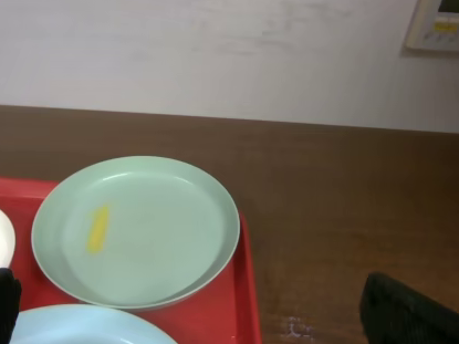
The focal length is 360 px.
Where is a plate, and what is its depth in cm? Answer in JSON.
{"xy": [136, 231], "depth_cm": 34.9}
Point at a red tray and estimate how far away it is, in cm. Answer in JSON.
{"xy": [209, 322], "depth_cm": 27.3}
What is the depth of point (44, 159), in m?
0.47
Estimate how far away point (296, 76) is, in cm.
58.8
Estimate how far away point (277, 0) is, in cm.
53.4
